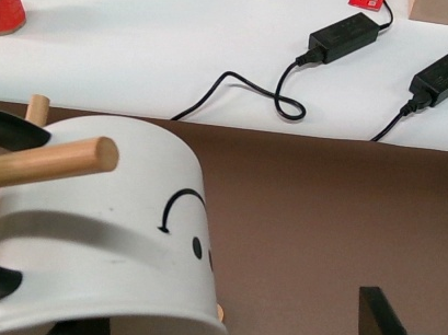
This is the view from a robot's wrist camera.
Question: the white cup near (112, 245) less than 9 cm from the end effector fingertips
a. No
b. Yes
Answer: b

